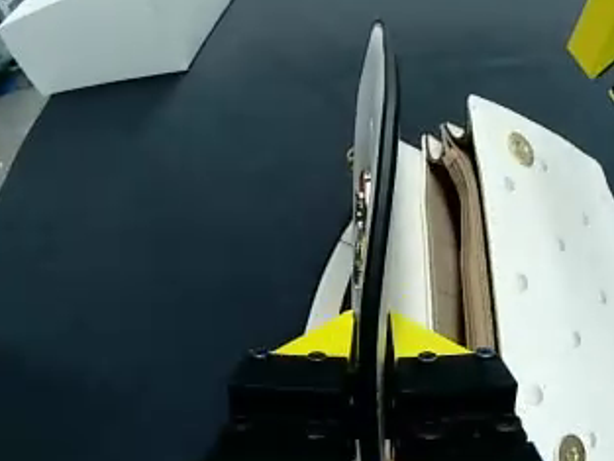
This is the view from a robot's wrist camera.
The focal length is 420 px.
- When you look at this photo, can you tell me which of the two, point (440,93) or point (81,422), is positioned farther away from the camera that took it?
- point (440,93)
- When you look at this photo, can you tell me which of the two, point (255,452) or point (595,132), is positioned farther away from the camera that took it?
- point (595,132)
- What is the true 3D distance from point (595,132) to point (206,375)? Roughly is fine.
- about 373 millimeters
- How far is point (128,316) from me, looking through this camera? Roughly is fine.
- about 316 millimeters
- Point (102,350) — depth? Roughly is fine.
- about 305 millimeters
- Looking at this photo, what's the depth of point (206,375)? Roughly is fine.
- about 277 millimeters
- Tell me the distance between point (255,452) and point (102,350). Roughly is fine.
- about 285 millimeters
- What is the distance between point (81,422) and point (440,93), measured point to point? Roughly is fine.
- about 431 millimeters
